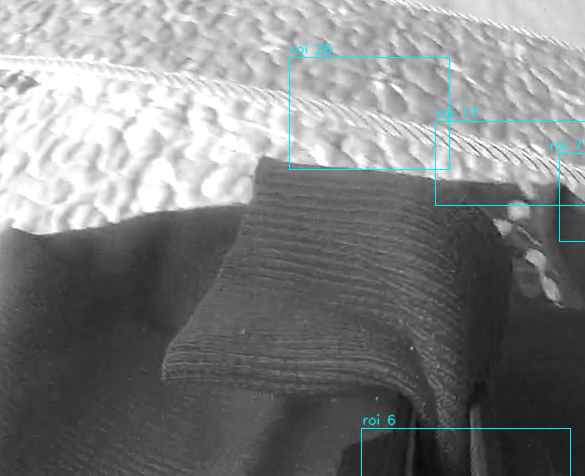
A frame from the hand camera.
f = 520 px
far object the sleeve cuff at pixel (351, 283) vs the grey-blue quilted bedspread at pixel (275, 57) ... The grey-blue quilted bedspread.
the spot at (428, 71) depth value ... 13.4in.
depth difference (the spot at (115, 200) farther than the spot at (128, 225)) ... 1.4in.
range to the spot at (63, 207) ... 10.3in.
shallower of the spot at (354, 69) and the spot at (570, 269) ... The spot at (570, 269).
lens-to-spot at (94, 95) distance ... 12.5in.
